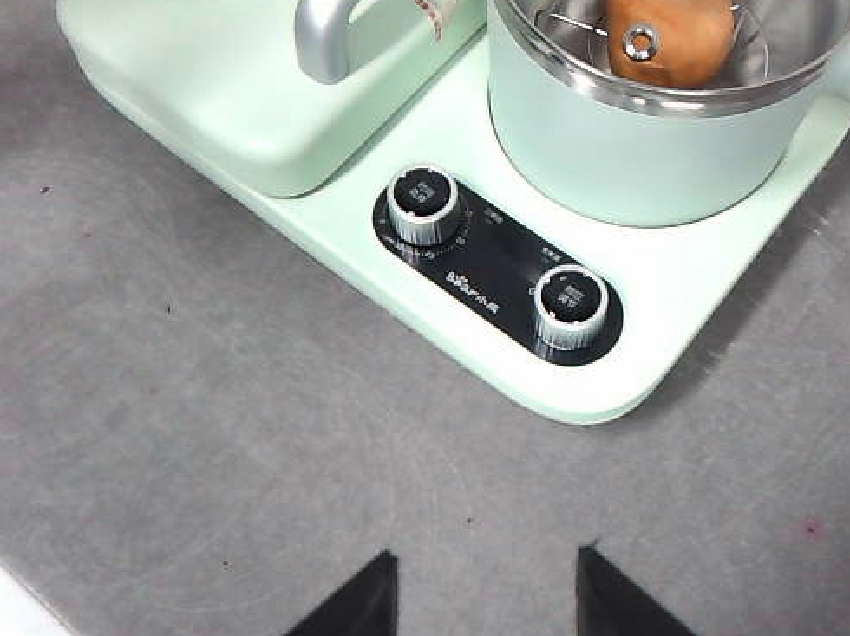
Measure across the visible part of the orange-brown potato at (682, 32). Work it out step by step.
Real span ≈ 5.0 cm
Edges: (609, 32), (732, 32)
Span in the image = 732 − 609 = 123 px
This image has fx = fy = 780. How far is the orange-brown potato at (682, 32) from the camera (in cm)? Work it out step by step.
Distance = focal length × real span / span in the image = 780 × 5.0 / 123 = 31.7 cm
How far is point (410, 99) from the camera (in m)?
0.401
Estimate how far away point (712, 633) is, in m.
0.362
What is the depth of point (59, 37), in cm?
49.0
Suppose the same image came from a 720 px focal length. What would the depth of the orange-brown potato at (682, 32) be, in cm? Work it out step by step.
Distance = focal length × real span / span in the image = 720 × 5.0 / 123 = 29.3 cm
